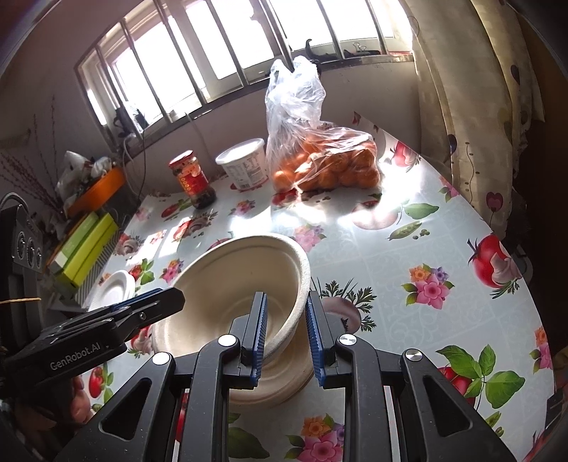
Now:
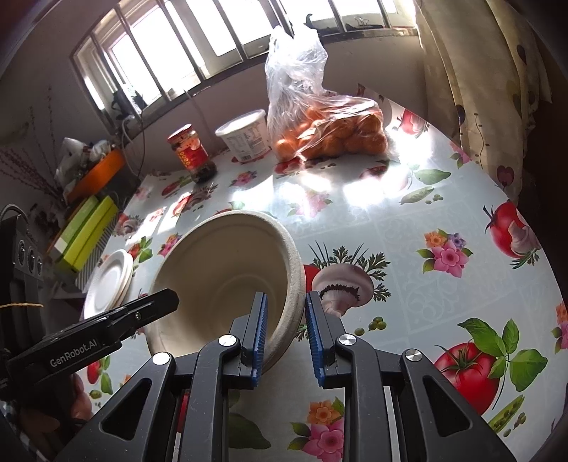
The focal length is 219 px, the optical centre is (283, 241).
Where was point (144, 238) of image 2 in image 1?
[145, 260]
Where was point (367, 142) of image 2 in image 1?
[361, 176]
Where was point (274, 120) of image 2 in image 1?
[272, 152]
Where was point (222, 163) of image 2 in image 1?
[221, 189]
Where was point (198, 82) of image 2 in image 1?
[199, 105]
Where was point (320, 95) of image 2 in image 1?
[317, 129]
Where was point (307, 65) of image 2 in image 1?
[305, 104]
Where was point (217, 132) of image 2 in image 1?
[218, 160]
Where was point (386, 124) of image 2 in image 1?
[379, 156]
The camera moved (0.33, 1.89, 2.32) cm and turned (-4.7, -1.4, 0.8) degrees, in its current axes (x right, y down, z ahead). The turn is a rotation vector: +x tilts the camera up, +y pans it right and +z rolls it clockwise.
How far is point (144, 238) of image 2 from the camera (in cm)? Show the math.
Same point in image 1: (145, 260)
Lens distortion: too large to triangulate
Estimated depth ≈ 41.4 cm
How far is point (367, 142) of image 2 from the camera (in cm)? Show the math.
Same point in image 1: (361, 176)
Lens distortion: too large to triangulate
Estimated depth ≈ 29.7 cm
